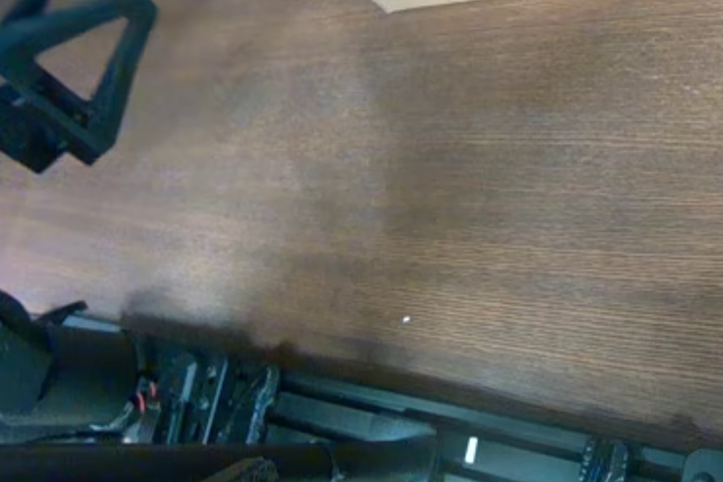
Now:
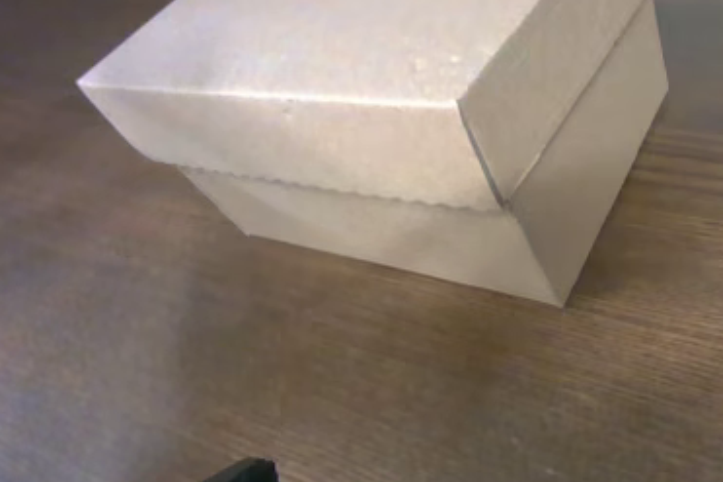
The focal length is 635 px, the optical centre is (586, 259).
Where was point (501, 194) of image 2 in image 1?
out of view
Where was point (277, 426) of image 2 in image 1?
[470, 115]
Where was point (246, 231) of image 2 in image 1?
[388, 9]
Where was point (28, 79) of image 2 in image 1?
out of view
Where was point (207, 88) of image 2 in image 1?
out of view
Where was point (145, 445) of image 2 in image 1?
[389, 156]
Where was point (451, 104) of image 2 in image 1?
out of view
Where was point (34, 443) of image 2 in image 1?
[317, 180]
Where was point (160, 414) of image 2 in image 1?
[389, 137]
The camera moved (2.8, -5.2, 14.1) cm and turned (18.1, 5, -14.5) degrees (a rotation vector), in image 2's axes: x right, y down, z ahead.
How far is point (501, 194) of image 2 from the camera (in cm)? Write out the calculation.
Match in image 1: out of view, so can't triangulate
Estimated depth ≈ 20.2 cm
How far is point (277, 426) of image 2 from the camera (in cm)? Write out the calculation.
Match in image 1: (470, 115)
Lens distortion: small
Without the rotation = (470, 115) rotated by (-18.1, -5, 14.5) degrees = (430, 284)
Disparity in x = 430 - 277 = 153 px
Pixels from centre = 430 - 586 = -156 px
Depth = (focal length * move right - pixels from centre * move ahead) / disparity = (635 * 2.8 - (-156) * 14.1) / 153 = (1778 - (-2199.6)) / 153 = 3977.6 / 153 = 26.0 cm
